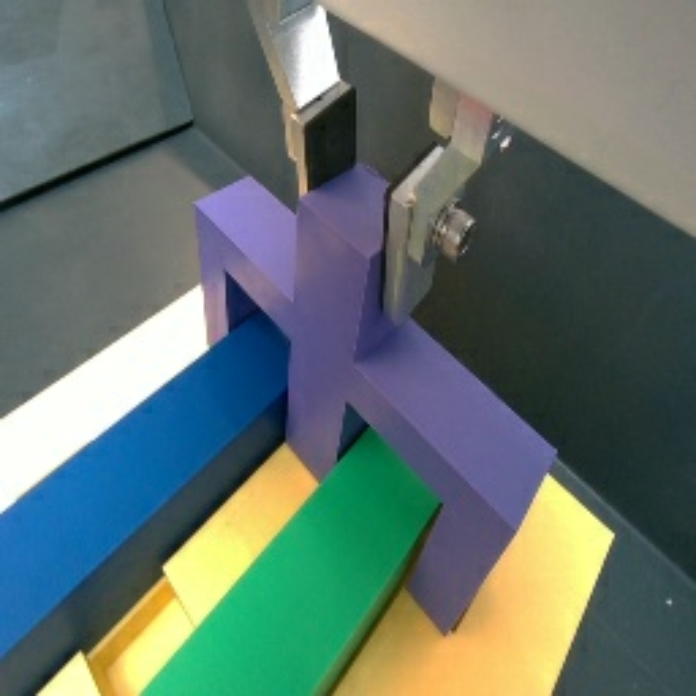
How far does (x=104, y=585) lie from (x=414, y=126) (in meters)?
0.268

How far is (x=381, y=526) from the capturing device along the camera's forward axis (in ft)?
0.514

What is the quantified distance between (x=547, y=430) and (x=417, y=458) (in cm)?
17.7

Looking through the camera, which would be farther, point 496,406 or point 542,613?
point 542,613

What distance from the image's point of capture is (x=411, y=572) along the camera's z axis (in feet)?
0.543

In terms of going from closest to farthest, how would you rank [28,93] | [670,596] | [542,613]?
[542,613] → [670,596] → [28,93]

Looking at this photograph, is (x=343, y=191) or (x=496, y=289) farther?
(x=496, y=289)

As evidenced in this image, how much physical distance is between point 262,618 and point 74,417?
0.128m

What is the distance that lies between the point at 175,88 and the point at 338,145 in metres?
0.386

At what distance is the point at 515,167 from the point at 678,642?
213 millimetres

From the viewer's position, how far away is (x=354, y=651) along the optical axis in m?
0.156

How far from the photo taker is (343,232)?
0.411 feet

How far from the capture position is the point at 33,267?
1.082 ft

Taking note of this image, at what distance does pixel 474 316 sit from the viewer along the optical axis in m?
0.294

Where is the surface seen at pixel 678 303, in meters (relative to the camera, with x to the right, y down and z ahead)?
(0.174, -0.017, 0.216)

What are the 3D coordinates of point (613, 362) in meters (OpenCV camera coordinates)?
(0.157, 0.007, 0.242)

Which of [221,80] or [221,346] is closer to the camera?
[221,346]

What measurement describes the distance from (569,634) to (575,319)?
0.453ft

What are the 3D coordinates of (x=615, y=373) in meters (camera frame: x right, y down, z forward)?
(0.159, 0.011, 0.242)

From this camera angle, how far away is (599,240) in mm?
234

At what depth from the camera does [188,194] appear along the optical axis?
39.5cm

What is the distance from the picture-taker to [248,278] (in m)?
0.171

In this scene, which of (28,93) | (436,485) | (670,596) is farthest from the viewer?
(28,93)
